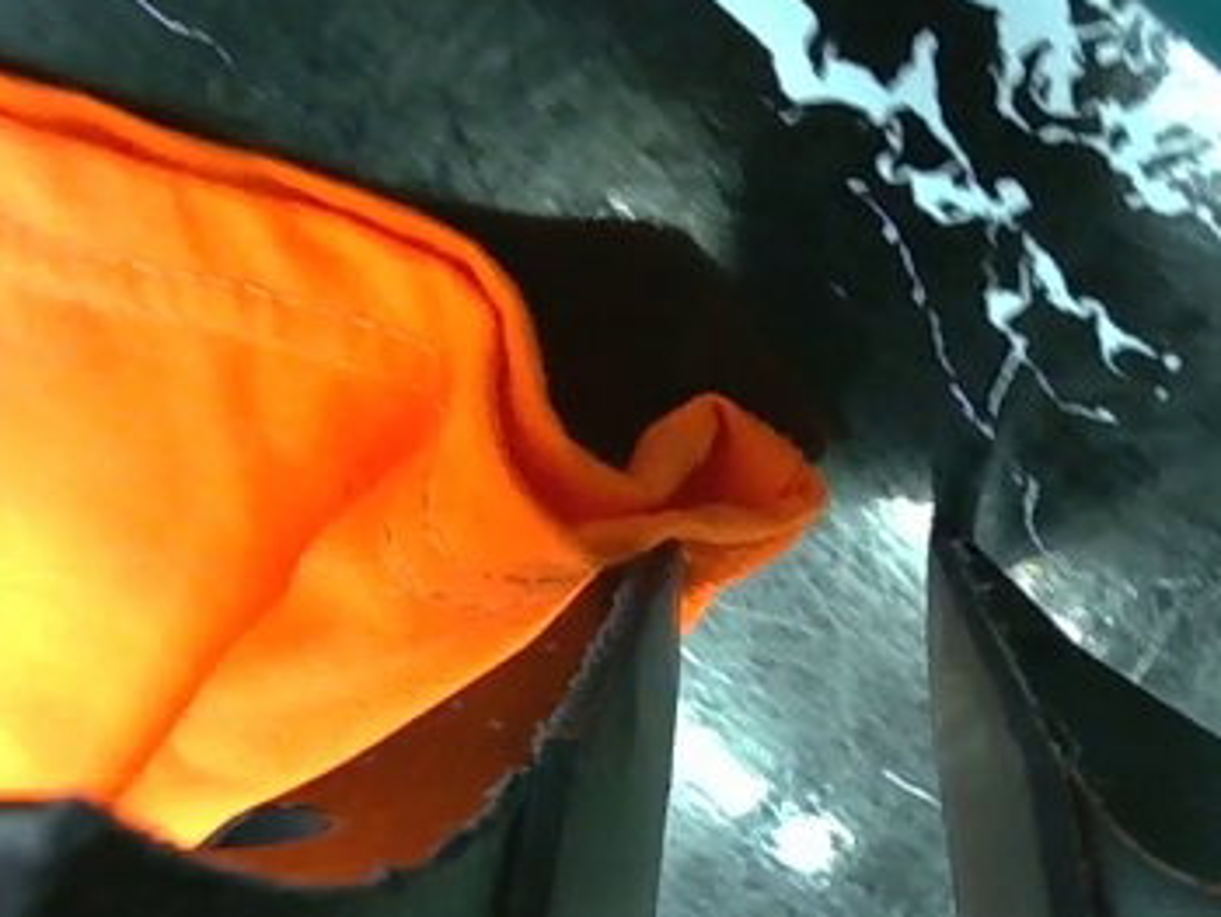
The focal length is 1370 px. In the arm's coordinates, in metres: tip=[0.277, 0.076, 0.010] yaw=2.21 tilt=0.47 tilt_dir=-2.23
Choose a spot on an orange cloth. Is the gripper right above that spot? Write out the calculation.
Orange cloth: pixel (130, 461)
Spot straight below the gripper: (805, 555)
Error right in the image ~ -0.076 m
Error up in the image ~ 0.010 m
Image right, in the arm's axes = (cos(yaw), sin(yaw)) = (cos(2.21), sin(2.21)) = (-0.597, 0.803)
Image up, in the arm's axes = (-sin(yaw), cos(yaw)) = (-0.803, -0.597)
Move = error right * image right + error up * image up = -0.076 * (-0.597, 0.803) + 0.010 * (-0.803, -0.597) = (0.037, -0.067) m
Goal = tip + move = (0.277, 0.076) + (0.037, -0.067) = (0.314, 0.009) m
Distance to move = sqrt(0.037**2 + (-0.067)**2) = 0.077 m
Lined up (within 0.02 m)? 0.077 >= 0.02, so no
